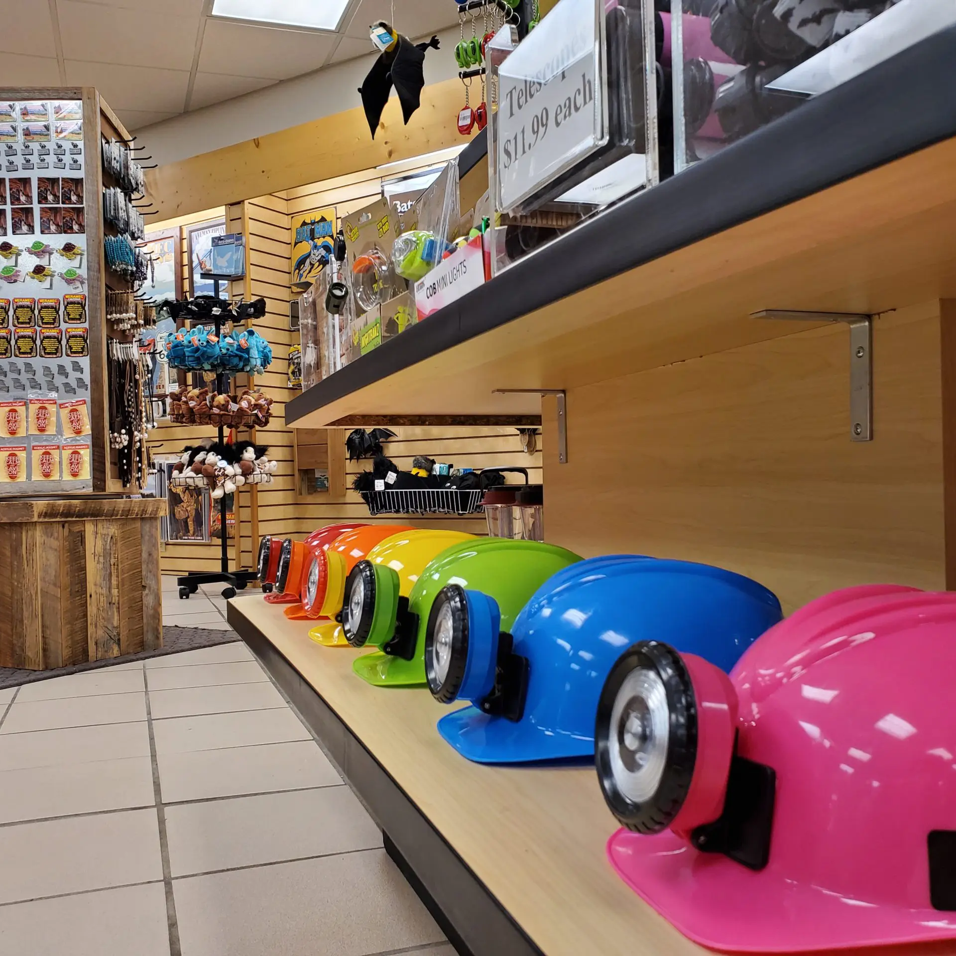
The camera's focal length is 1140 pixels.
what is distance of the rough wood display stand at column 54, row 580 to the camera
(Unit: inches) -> 153.6 in
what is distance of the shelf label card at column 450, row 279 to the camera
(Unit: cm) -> 158.8 cm
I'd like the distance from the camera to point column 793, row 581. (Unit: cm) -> 150.6 cm
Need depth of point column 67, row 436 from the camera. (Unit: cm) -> 419.3 cm
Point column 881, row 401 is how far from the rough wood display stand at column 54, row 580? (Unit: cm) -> 318.7 cm
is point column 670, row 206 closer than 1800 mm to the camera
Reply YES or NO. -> YES
